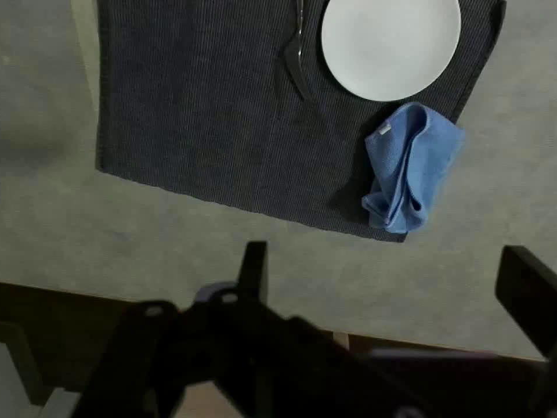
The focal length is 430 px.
Input: depth from camera for the point at 61,30
Use centimeters.
Output: 49.5 cm
Input: Does the point at 274,42 lie farther from the camera than the point at 122,240?
Output: No
Input: How far off is the point at 173,19 from whoever took this picture, in centimeters?
Output: 46.8 cm
Input: Find the distance between the point at 42,281 and the camera. Use centimeters.
Output: 74.8 cm
Input: quick q: the point at 352,98 farther from cam than the point at 273,252?
Output: No
Input: How distant is the point at 122,240 from the point at 273,252, in centimeters?
Output: 23.3 cm
